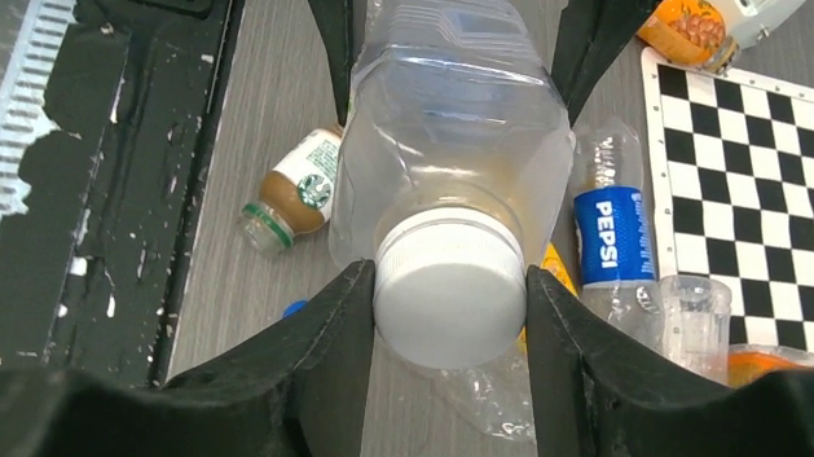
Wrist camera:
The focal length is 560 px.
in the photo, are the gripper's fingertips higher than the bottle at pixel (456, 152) no
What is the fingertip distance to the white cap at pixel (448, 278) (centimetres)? about 1.5 centimetres
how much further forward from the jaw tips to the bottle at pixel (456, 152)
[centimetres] about 3.6 centimetres
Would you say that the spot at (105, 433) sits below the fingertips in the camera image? yes
